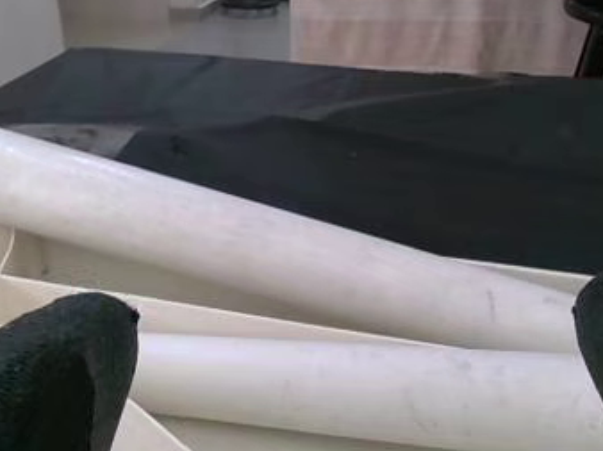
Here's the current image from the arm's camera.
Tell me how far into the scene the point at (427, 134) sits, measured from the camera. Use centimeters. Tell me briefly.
The point at (427, 134) appears at a camera distance of 45.4 centimeters.
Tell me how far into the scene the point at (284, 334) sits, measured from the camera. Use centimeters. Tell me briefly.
The point at (284, 334) appears at a camera distance of 22.7 centimeters.
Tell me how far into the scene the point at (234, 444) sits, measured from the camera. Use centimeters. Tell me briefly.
The point at (234, 444) appears at a camera distance of 21.7 centimeters.
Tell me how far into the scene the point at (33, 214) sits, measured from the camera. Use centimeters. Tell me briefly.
The point at (33, 214) appears at a camera distance of 25.4 centimeters.
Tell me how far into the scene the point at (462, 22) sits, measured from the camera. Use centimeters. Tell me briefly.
The point at (462, 22) appears at a camera distance of 128.8 centimeters.
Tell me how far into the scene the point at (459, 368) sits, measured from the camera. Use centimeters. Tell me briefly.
The point at (459, 368) appears at a camera distance of 20.1 centimeters.
